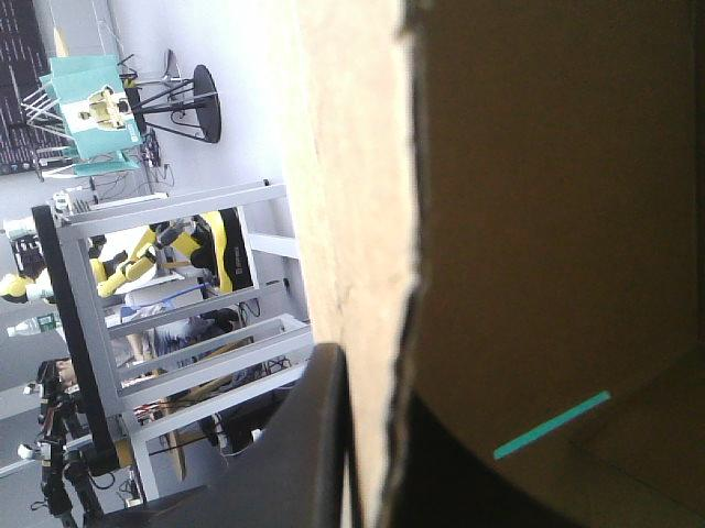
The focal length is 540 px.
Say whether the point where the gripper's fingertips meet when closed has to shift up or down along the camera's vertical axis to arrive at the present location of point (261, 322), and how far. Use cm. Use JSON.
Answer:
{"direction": "down", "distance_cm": 43.2}

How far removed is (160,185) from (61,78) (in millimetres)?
2187

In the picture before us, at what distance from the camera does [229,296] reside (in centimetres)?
321.6

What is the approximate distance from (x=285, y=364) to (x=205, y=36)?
2147 mm

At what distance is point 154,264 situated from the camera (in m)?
3.436

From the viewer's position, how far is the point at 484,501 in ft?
0.204

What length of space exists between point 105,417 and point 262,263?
64.34 inches

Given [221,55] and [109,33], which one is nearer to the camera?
[221,55]

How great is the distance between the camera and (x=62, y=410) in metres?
2.130

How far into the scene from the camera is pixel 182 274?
3842 millimetres

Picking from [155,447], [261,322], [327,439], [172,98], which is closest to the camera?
[327,439]

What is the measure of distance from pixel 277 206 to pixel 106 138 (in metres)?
1.140

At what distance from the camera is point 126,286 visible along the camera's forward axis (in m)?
3.616

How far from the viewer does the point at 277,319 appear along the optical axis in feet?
9.631

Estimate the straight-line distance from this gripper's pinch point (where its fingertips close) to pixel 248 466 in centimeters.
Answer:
5.0

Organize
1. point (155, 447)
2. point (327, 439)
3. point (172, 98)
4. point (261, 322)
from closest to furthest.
point (327, 439) → point (155, 447) → point (261, 322) → point (172, 98)

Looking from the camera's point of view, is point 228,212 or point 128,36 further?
point 128,36

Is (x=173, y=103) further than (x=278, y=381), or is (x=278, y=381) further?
(x=173, y=103)

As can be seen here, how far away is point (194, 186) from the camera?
4361mm

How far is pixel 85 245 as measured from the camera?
5.811 feet

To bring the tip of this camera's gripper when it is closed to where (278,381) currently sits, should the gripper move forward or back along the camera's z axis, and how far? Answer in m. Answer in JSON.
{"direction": "forward", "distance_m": 2.033}

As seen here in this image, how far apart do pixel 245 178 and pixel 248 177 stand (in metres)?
0.050

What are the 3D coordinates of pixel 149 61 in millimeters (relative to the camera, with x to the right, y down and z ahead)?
(-1689, -1495, 4645)

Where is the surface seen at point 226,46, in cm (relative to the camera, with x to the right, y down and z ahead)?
(-70.2, -109.4, 313.6)

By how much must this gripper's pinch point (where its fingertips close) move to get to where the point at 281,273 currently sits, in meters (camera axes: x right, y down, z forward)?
(-0.387, 0.175, 2.974)

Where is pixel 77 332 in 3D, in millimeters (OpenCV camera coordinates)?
(-828, 292, 1678)
